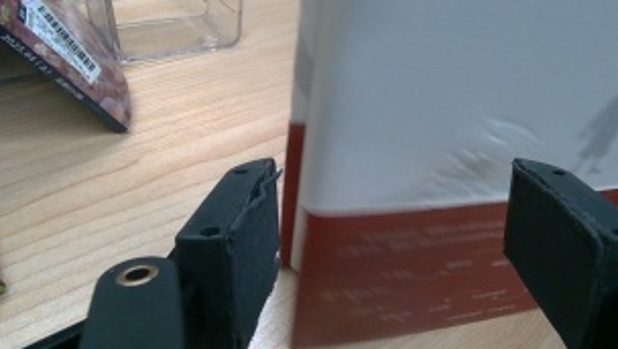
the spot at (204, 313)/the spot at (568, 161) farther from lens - the spot at (568, 161)
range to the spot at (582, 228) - 6 cm
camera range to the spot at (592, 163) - 12 cm
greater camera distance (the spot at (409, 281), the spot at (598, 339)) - the spot at (409, 281)
